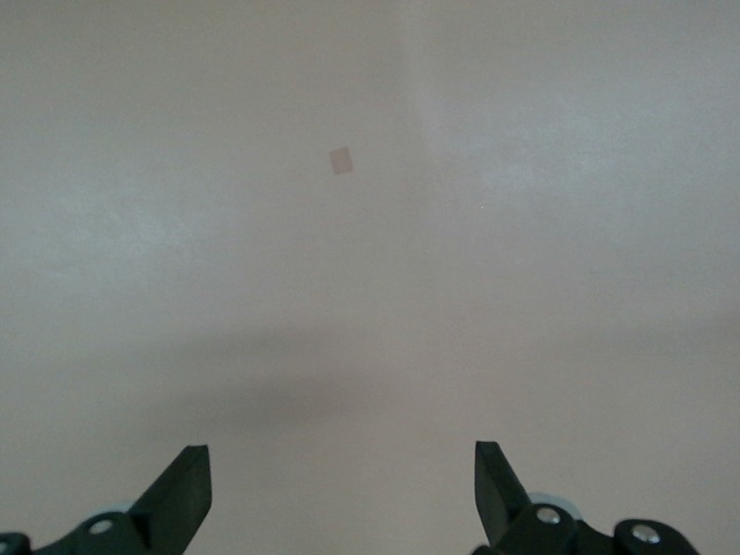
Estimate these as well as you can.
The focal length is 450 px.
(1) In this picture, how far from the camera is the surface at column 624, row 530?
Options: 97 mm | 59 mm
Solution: 97 mm
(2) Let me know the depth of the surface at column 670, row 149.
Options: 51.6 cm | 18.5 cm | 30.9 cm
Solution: 51.6 cm
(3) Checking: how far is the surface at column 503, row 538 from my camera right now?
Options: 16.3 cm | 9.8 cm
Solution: 9.8 cm
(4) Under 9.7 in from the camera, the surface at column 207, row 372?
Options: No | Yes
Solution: No
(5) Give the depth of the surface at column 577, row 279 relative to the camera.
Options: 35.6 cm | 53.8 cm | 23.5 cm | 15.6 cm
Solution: 53.8 cm
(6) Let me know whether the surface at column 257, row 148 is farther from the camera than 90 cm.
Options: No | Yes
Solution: No
